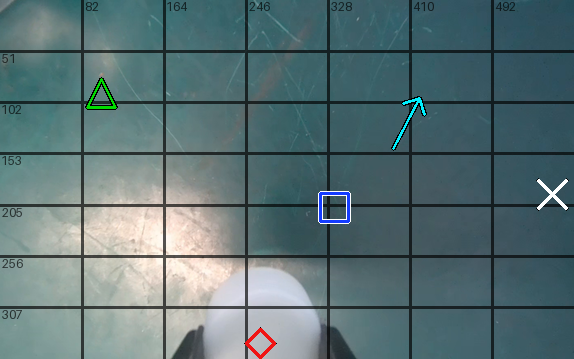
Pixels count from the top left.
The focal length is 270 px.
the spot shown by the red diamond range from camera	84 mm.
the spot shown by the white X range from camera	171 mm.
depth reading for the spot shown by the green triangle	131 mm.
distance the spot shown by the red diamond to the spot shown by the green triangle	133 mm.
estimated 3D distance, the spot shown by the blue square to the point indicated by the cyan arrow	68 mm.
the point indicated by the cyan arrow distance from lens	155 mm.
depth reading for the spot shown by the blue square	155 mm.
